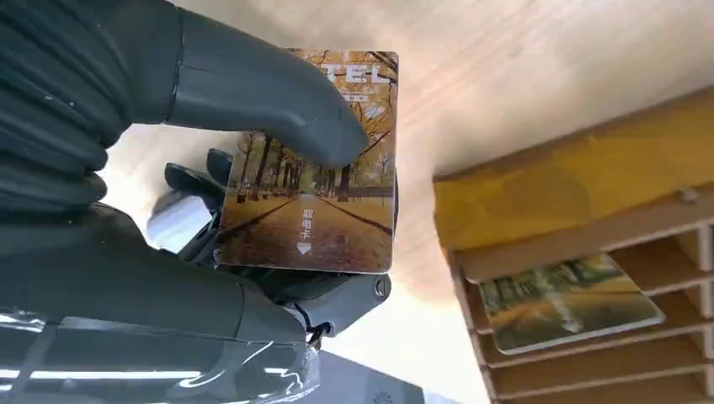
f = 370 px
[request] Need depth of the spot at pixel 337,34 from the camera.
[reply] 17.4cm
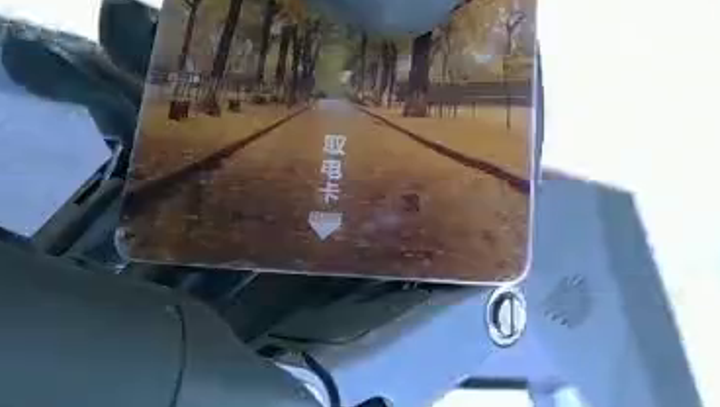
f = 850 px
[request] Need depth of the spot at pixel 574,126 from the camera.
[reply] 41.9cm
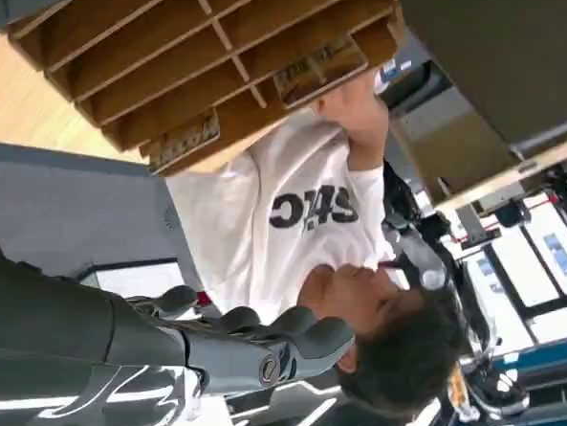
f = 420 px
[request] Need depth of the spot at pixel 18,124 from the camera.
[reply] 38.2cm
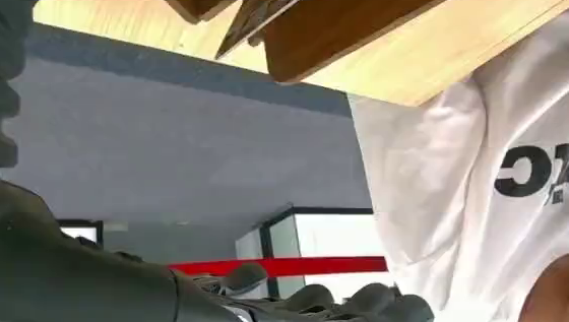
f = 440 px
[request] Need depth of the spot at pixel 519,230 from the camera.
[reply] 46.3cm
